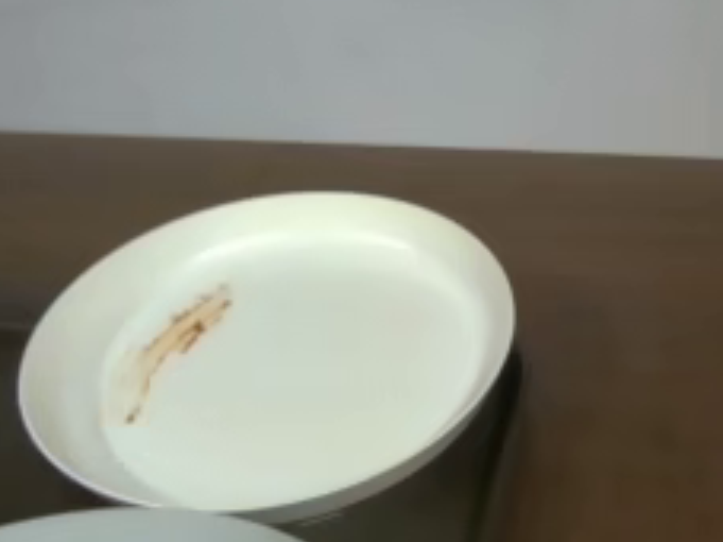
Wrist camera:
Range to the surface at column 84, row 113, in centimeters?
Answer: The camera is 70.6 cm from the surface at column 84, row 113.
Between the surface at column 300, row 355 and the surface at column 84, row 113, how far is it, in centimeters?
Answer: 33.9 cm
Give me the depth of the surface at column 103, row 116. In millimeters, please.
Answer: Roughly 704 mm.
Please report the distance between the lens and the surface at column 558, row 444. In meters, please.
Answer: Its depth is about 0.385 m.
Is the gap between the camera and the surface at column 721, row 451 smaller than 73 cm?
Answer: yes
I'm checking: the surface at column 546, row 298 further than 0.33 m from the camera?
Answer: yes
